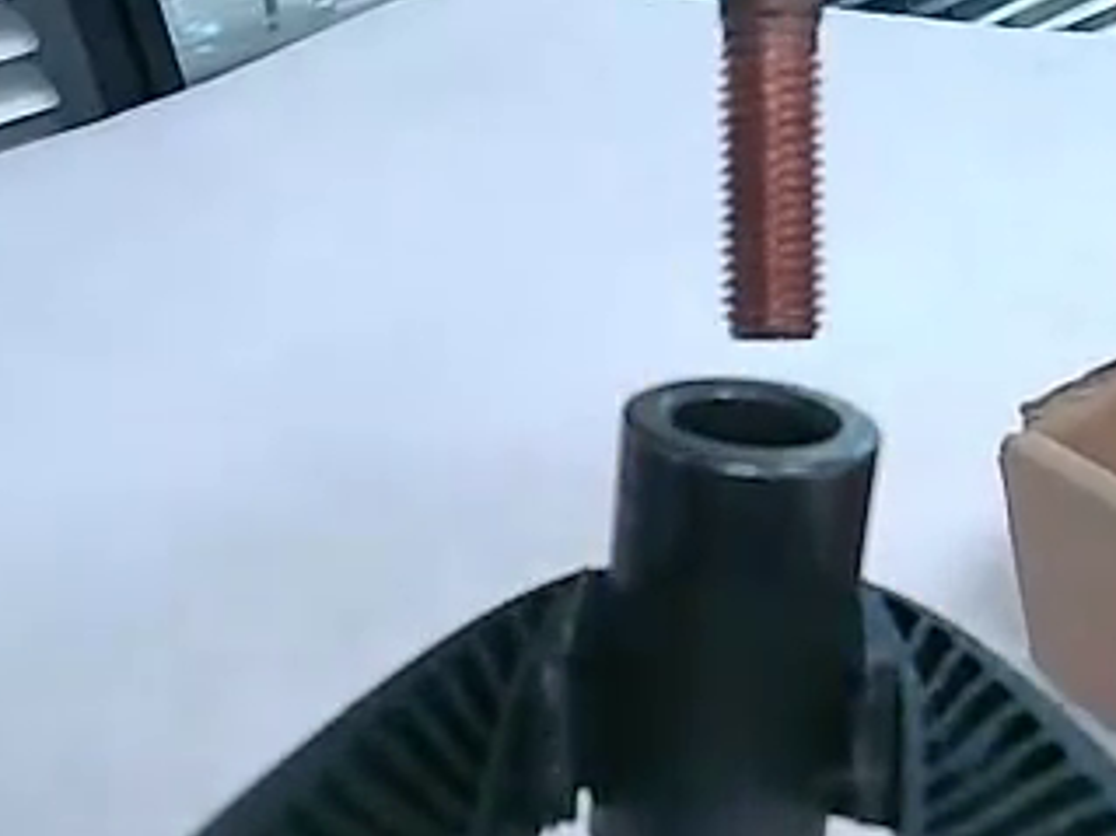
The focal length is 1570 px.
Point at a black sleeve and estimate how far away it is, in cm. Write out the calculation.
Pixel: (736, 631)
Edges: (575, 641), (865, 641)
Size in the image = 865 - 575 = 290 px
Real size: about 2.2 cm
Depth = focal length * real size / size in the image = 1570 * 2.2 / 290 = 11.9 cm
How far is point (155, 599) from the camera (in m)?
0.272
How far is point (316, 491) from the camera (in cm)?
29.6
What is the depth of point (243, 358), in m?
0.354
